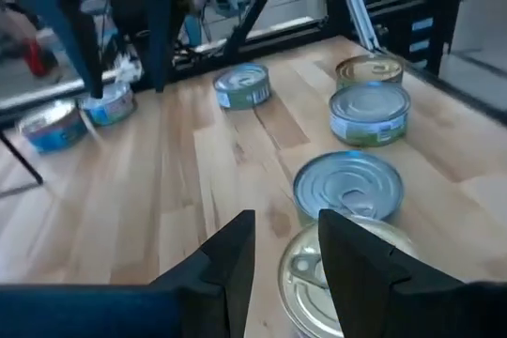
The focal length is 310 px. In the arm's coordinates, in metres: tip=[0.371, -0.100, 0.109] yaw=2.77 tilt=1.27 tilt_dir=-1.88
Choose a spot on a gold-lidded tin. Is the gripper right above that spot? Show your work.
Gold-lidded tin: at (300, 289)
Going straight down, the gripper lands at: (313, 328)
Offset right in the picture ≈ -0.005 m
Offset up in the picture ≈ 0.023 m
Picture right, in the arm's axes = (cos(yaw), sin(yaw)) = (cos(2.77), sin(2.77)) = (-0.932, 0.363)
Picture up, in the arm's axes = (-sin(yaw), cos(yaw)) = (-0.363, -0.932)
Move = offset right × picture right + offset up × picture up = -0.005 × (-0.932, 0.363) + 0.023 × (-0.363, -0.932) = (-0.004, -0.023) m
Target = tip + move = (0.371, -0.100) + (-0.004, -0.023) = (0.367, -0.123) m
Length of the move = √((-0.004)² + (-0.023)²) = 0.023 m
Lined up (within 0.02 m)? 0.023 ≥ 0.02, so no
